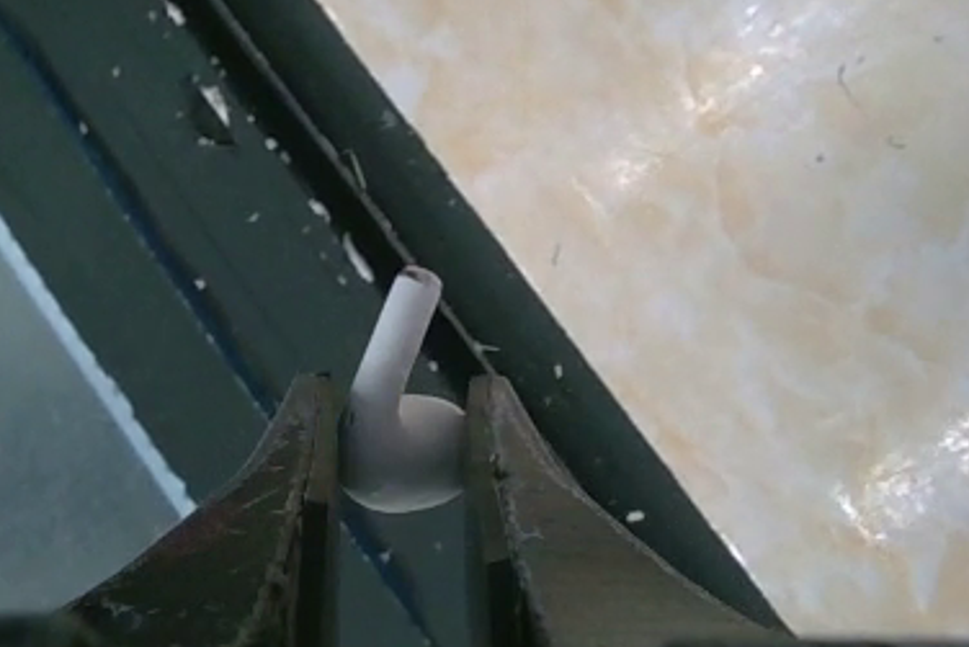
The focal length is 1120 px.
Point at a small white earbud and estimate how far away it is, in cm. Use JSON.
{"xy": [408, 452], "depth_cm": 13.9}
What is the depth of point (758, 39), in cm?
24.0
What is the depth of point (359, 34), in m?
0.295
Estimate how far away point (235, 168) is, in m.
0.329
